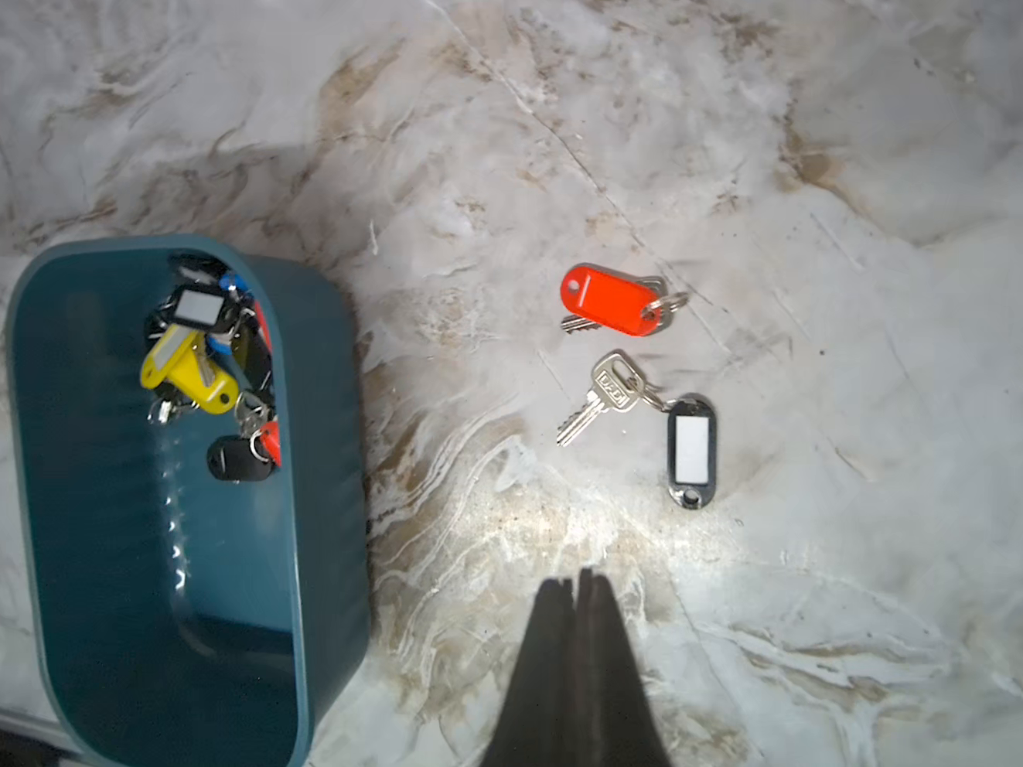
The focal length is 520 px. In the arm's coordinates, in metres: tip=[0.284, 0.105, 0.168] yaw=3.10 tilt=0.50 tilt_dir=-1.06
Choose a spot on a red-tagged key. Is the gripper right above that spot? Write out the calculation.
Red-tagged key: pixel (611, 300)
Going straight down, the gripper lands at: (669, 414)
Offset right in the image ~ -0.027 m
Offset up in the image ~ 0.049 m
Image right, in the arm's axes = (cos(yaw), sin(yaw)) = (cos(3.10), sin(3.10)) = (-0.999, 0.042)
Image up, in the arm's axes = (-sin(yaw), cos(yaw)) = (-0.042, -0.999)
Move = offset right * image right + offset up * image up = -0.027 * (-0.999, 0.042) + 0.049 * (-0.042, -0.999) = (0.025, -0.050) m
Target = tip + move = (0.284, 0.105) + (0.025, -0.050) = (0.309, 0.055) m
Length of the move = sqrt(0.025**2 + (-0.050)**2) = 0.056 m
Lined up (within 0.02 m)? 0.056 >= 0.02, so no
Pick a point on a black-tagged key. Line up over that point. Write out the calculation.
Black-tagged key: pixel (693, 419)
Going straight down, the gripper lands at: (669, 414)
Offset right in the image ~ 0.011 m
Offset up in the image ~ -0.002 m
Image right, in the arm's axes = (cos(yaw), sin(yaw)) = (cos(3.10), sin(3.10)) = (-0.999, 0.042)
Image up, in the arm's axes = (-sin(yaw), cos(yaw)) = (-0.042, -0.999)
Move = offset right * image right + offset up * image up = 0.011 * (-0.999, 0.042) + (-0.002) * (-0.042, -0.999) = (-0.011, 0.002) m
Target = tip + move = (0.284, 0.105) + (-0.011, 0.002) = (0.273, 0.107) m
Length of the move = sqrt((-0.011)**2 + 0.002**2) = 0.011 m
Already lined up (within 0.02 m)? 0.011 < 0.02, so yes
